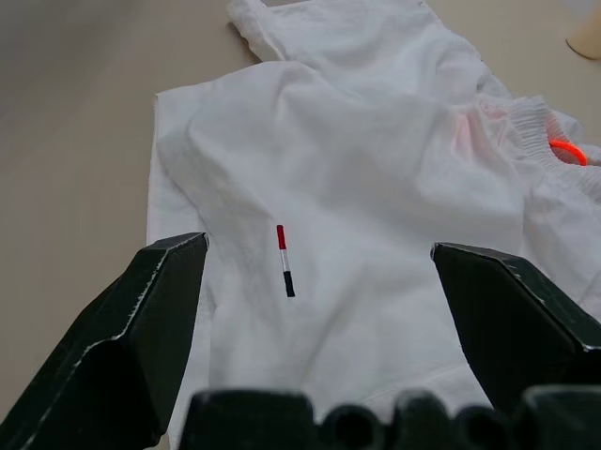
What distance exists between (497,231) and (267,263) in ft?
0.560

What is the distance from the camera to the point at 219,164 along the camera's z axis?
0.235 m

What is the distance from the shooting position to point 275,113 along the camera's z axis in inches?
10.12

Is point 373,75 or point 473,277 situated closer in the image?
point 473,277

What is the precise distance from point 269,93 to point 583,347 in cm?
24.3

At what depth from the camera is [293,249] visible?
0.211 metres

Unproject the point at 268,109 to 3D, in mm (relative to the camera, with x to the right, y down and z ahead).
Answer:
(-19, -80, 256)

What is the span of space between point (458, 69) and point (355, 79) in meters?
0.137

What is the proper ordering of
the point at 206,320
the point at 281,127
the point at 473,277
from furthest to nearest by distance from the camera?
the point at 281,127
the point at 206,320
the point at 473,277

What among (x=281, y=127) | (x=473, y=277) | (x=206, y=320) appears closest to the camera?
(x=473, y=277)

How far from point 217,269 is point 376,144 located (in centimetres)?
14.3

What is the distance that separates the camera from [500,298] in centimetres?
7.2

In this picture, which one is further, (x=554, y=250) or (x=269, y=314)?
(x=554, y=250)

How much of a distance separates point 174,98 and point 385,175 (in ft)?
0.534

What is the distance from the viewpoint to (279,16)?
1.184 ft

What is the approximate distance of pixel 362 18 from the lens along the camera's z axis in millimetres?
402

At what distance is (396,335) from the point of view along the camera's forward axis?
199 mm

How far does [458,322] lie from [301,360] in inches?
4.26

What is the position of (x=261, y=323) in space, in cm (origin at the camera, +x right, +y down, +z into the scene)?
(-1.7, 4.9, 18.4)

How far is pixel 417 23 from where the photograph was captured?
422mm

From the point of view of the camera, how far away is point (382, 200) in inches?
9.96

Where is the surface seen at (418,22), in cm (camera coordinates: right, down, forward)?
(14.2, -23.4, 42.4)

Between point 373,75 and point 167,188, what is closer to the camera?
point 167,188
